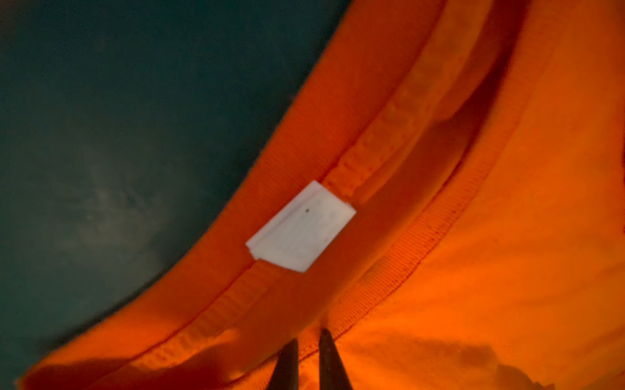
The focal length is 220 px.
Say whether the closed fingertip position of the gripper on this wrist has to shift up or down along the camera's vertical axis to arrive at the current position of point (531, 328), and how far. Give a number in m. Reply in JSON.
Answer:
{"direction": "down", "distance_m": 0.025}

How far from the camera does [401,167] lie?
73mm

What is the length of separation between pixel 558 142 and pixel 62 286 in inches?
6.53

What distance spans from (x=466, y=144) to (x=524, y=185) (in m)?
0.038

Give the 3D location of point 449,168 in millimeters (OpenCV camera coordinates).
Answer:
(46, -11, 72)

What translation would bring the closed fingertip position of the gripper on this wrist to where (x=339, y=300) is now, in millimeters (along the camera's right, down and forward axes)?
(13, -14, -6)

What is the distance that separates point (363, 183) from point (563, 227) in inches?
4.21

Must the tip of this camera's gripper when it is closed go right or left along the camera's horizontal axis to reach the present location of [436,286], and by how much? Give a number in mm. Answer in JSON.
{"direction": "right", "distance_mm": 59}

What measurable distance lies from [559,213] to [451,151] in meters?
0.072

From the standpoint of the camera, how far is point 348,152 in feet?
0.208

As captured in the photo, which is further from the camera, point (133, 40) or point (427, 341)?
point (427, 341)

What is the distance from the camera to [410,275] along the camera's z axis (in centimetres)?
8.9

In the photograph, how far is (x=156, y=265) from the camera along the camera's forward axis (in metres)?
0.066

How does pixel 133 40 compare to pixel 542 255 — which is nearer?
pixel 133 40

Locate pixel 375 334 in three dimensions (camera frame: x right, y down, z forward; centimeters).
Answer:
(3.3, 6.2, 11.0)

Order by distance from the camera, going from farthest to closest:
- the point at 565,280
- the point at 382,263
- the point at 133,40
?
the point at 565,280
the point at 382,263
the point at 133,40

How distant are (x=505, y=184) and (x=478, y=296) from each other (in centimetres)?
5.9

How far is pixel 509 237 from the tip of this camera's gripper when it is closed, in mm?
96

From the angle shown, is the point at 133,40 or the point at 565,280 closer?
the point at 133,40

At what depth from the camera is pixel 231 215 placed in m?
0.064

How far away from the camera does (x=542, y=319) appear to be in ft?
0.452

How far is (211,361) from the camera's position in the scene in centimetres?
8.3

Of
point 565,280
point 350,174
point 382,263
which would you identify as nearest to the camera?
point 350,174

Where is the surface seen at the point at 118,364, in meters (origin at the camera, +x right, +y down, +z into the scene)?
(-0.064, 0.050, 0.073)

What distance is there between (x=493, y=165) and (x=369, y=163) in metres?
0.045

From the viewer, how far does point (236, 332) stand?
82mm

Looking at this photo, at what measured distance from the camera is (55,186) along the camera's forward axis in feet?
0.170
